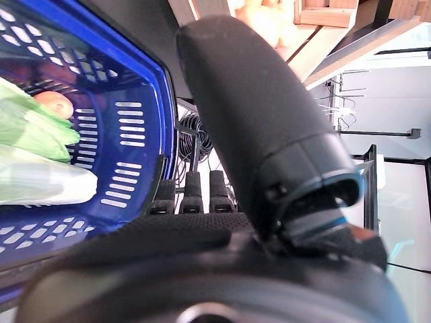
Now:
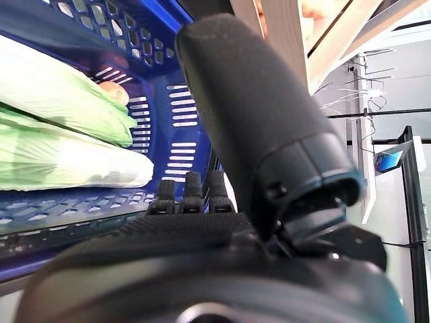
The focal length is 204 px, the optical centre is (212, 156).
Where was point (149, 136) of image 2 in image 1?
[95, 152]
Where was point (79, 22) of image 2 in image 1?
[2, 39]
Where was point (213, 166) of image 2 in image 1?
[155, 192]
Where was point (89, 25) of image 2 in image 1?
[14, 42]
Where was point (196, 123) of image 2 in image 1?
[144, 144]
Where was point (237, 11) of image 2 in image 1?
hidden
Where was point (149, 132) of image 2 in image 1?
[95, 148]
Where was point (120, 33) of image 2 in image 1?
[52, 52]
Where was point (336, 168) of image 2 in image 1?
on the gripper
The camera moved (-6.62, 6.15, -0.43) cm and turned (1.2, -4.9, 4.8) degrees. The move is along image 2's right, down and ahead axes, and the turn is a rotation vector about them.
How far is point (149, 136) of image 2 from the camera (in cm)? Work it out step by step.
Match in image 1: (95, 152)
Lens distortion: small
Without the rotation = (95, 152) rotated by (-1.2, 4.9, -4.8) degrees = (117, 165)
Disparity in x = 117 − 149 = -32 px
Pixels from centre = 117 − 212 = -95 px
Depth = (focal length × move right − pixels from centre × move ahead) / disparity = (204 × (-6.62) − (-95) × (-0.43)) / (-32) = (-1350.48 − 40.85) / (-32) = -1391.33 / (-32) = 43.5 cm
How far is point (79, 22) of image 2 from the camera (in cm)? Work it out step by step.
Match in image 1: (2, 39)
Lens distortion: too large to triangulate
Depth by eye ≈ 26.9 cm
